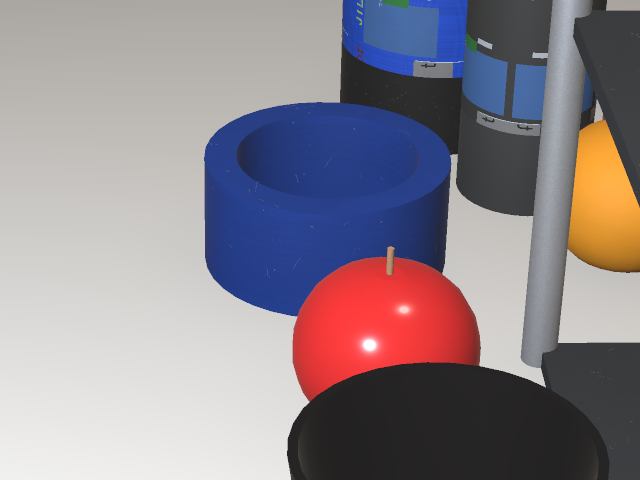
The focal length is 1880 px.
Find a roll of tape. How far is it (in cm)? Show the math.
Position in the image: (325, 161)
Opposite edges: (205, 209), (447, 209)
Span in the image = 447 - 205 = 242 px
True span ≈ 9.9 cm
Depth = focal length * true span / span in the image = 1880 * 9.9 / 242 = 76.9 cm
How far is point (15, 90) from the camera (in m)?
0.94
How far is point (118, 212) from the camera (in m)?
0.83
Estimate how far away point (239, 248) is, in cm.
75.8
